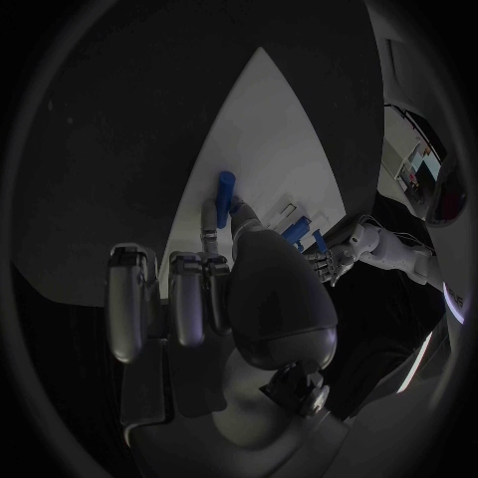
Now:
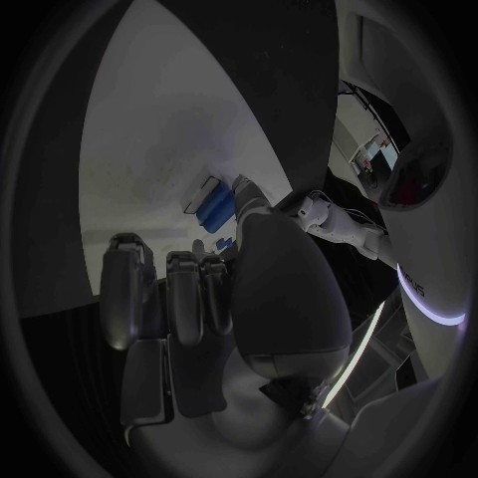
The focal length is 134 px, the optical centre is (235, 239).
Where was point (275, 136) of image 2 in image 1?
[336, 168]
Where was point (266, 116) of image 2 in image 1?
[331, 152]
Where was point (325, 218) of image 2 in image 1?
[376, 244]
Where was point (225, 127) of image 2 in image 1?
[303, 164]
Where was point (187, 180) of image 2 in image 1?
[268, 206]
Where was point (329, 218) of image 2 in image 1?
[380, 244]
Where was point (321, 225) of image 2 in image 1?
[372, 252]
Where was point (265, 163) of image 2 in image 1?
[327, 192]
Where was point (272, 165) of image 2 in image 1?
[332, 193]
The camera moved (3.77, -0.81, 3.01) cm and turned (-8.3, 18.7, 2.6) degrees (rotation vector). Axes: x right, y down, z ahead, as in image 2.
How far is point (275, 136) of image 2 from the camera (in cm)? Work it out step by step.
In image 1: (336, 168)
Lens distortion: too large to triangulate
Depth ≈ 14.7 cm
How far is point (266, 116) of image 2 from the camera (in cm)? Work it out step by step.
In image 1: (331, 152)
Lens distortion: too large to triangulate
Depth ≈ 11.6 cm
